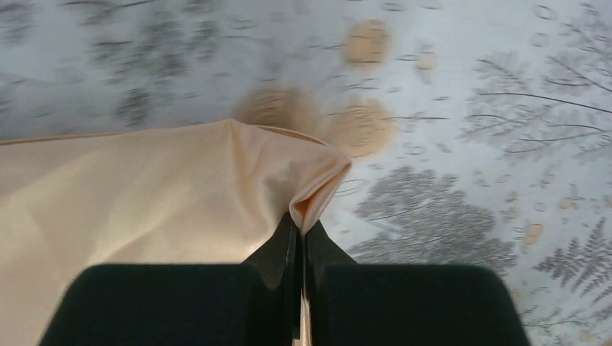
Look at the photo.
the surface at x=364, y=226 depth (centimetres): 17.6
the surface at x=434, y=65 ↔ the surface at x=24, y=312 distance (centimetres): 24.4
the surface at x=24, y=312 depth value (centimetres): 16.5
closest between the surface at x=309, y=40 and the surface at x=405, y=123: surface at x=309, y=40
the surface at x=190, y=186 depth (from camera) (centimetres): 14.7
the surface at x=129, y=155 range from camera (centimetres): 13.7
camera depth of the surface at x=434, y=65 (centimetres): 14.1
